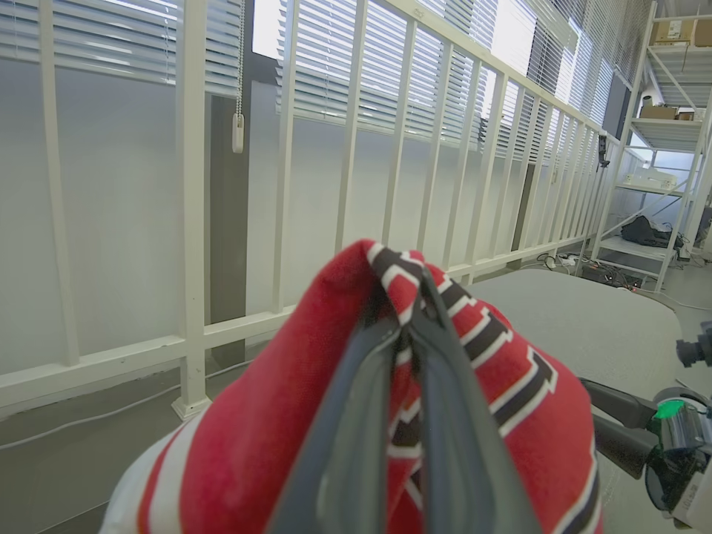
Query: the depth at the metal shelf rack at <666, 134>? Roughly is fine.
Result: I'd estimate 2860 mm.
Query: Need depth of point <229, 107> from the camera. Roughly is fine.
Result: Approximately 828 mm.
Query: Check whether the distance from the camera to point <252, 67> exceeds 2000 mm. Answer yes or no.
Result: no
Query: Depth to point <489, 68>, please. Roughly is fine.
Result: Close to 1466 mm.
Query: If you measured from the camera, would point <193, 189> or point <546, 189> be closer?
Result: Pretty sure it's point <193, 189>.
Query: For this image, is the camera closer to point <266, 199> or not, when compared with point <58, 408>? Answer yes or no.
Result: no
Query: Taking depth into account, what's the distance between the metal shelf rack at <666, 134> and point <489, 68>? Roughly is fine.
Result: I get 2620 mm.
